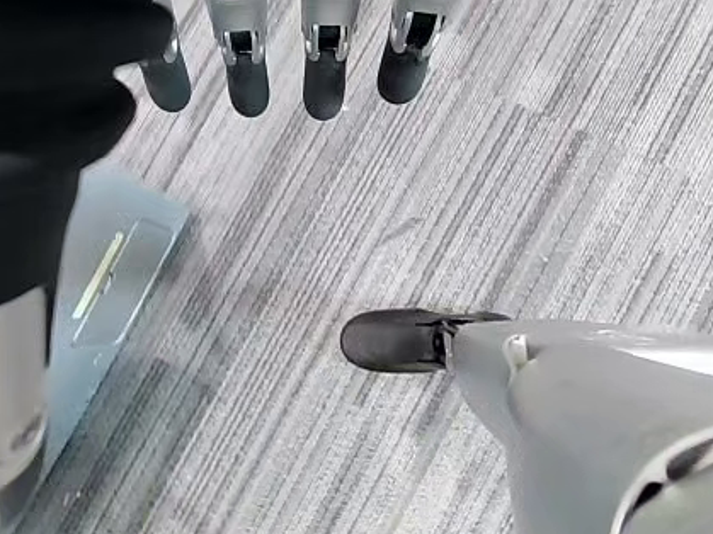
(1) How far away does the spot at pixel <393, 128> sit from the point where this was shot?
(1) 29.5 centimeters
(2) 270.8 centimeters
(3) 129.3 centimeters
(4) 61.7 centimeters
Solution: (4) 61.7 centimeters
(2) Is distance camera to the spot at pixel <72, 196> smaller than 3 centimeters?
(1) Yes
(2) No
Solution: (2) No
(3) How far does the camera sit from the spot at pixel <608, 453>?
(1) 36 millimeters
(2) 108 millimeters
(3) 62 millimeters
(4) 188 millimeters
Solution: (2) 108 millimeters
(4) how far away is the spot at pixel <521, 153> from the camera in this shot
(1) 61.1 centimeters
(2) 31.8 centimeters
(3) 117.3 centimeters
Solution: (1) 61.1 centimeters
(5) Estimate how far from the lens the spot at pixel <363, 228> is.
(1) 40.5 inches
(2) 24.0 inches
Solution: (2) 24.0 inches
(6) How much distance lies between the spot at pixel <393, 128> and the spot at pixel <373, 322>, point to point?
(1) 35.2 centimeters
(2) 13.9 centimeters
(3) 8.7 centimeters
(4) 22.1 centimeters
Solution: (4) 22.1 centimeters
